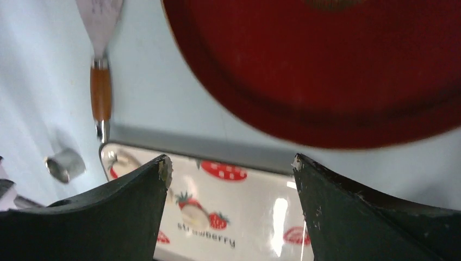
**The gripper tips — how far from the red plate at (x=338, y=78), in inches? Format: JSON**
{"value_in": 5.1}

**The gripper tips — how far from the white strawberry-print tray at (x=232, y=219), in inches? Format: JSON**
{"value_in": 8.8}

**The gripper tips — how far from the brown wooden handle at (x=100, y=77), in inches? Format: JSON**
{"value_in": 9.8}

